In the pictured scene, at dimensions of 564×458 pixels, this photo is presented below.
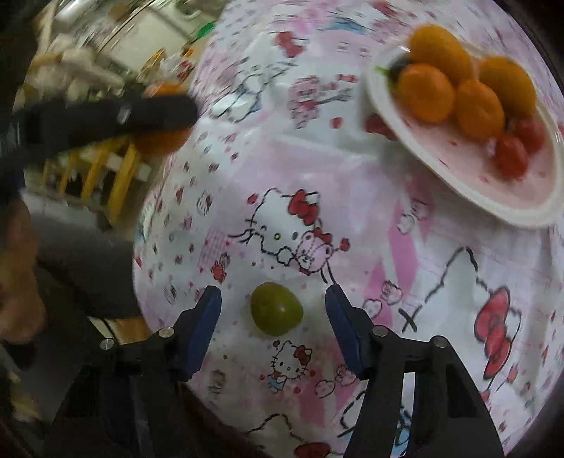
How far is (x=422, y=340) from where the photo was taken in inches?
3.65

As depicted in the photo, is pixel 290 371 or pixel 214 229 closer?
pixel 290 371

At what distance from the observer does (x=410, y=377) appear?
0.282 feet

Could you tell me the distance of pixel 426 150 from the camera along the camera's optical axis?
102 mm

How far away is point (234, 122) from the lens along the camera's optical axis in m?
0.176

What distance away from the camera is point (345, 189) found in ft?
0.443

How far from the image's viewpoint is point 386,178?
0.124m

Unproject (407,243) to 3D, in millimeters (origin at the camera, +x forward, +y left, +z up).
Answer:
(113, -80, -6)

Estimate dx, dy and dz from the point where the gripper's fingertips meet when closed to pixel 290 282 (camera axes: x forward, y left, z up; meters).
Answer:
(0.008, -0.010, 0.006)

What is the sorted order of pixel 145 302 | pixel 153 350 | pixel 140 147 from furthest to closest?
pixel 145 302 → pixel 140 147 → pixel 153 350

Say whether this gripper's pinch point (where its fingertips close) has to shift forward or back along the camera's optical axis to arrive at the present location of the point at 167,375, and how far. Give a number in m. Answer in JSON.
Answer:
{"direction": "back", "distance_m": 0.077}

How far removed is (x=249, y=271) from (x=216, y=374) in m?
0.085

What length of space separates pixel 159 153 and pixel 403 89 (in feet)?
0.517

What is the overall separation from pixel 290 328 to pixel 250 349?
0.123ft

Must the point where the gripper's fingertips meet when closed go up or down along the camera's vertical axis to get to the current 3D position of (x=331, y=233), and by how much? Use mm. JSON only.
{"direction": "up", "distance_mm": 37}

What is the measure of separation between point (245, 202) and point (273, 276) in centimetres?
5.7

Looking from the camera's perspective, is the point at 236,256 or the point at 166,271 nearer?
the point at 236,256

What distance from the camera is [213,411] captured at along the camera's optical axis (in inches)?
5.25

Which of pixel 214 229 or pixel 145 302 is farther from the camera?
pixel 145 302

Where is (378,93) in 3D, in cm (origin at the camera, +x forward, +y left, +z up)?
(11.3, -7.2, 9.7)

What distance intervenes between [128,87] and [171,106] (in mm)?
2260

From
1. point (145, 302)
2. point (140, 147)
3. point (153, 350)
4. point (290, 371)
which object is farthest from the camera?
point (145, 302)

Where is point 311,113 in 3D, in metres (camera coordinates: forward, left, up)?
(0.149, -0.029, 0.094)

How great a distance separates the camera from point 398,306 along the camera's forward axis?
0.106 meters

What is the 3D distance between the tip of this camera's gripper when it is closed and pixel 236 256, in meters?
0.040

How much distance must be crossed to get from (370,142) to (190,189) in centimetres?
14.8

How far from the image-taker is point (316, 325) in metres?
0.122
